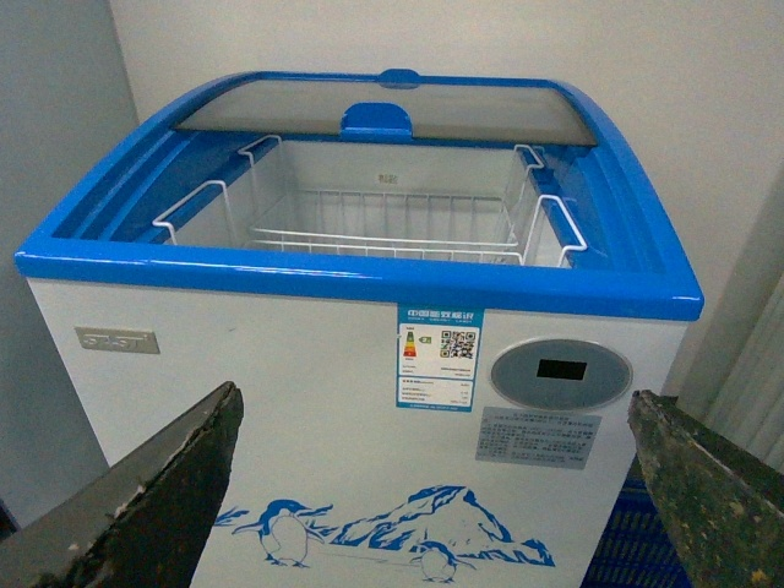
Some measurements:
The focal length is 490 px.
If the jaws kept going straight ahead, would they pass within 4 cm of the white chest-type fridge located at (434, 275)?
nope
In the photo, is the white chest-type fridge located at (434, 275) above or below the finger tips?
above
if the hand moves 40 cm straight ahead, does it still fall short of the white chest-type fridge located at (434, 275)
nope
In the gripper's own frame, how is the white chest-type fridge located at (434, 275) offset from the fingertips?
right: 2.2 cm, down: 9.1 cm and forward: 23.8 cm
